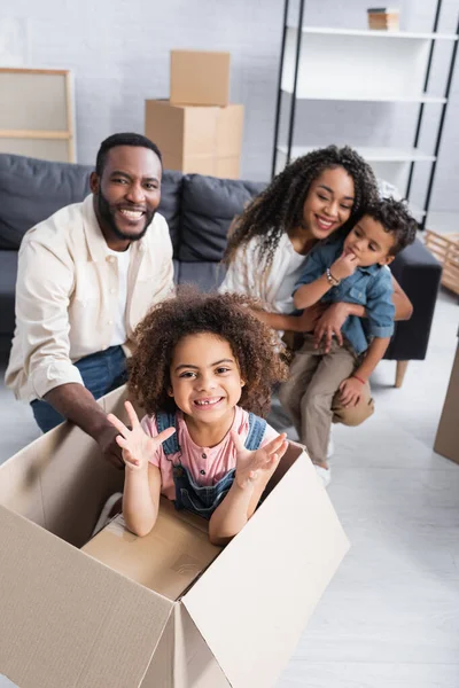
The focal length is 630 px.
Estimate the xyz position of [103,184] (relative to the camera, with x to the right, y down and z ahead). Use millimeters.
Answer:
(-321, -409, 1604)

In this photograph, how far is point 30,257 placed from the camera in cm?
153

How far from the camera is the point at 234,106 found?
3988mm

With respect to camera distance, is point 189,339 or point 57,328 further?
point 57,328

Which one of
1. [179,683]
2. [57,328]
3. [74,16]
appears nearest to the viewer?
[179,683]

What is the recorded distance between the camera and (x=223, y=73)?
148 inches

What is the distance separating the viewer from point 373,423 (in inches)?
92.3

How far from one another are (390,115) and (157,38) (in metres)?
1.77

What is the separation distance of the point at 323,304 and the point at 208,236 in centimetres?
96

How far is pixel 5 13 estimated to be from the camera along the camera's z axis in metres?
4.06

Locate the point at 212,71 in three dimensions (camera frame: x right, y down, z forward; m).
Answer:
(-0.10, -1.63, 3.76)

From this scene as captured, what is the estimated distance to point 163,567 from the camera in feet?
3.79

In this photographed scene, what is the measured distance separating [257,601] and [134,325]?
989mm

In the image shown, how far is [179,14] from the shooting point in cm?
423

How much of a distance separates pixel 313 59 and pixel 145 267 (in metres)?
2.82

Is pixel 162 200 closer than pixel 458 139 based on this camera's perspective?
Yes

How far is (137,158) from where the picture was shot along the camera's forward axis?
1573 mm

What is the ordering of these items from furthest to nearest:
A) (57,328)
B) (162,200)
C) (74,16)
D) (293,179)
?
(74,16), (162,200), (293,179), (57,328)

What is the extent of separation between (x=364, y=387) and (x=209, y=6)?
3357mm

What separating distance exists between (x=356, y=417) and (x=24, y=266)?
107cm

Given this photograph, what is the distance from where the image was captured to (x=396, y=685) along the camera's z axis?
138 cm

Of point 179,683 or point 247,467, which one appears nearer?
point 179,683

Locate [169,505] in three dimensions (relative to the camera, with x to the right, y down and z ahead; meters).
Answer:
(-0.13, 0.34, 1.33)
